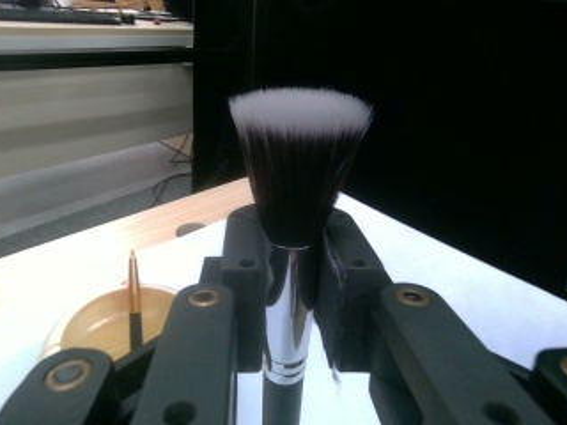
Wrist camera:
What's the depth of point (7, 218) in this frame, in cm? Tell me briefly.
The range from the camera to point (7, 218) is 141.9 cm.
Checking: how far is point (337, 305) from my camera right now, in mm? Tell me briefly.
From the lens, point (337, 305) is about 78 mm away.
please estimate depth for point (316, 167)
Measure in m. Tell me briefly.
Relative to the camera, point (316, 167) sits at a depth of 0.077 m.
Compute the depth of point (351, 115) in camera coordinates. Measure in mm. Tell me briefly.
Along the camera's viewing axis, point (351, 115) is 77 mm out.
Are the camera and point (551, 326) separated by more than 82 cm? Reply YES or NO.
NO.
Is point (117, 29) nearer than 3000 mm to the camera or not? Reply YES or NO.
YES.
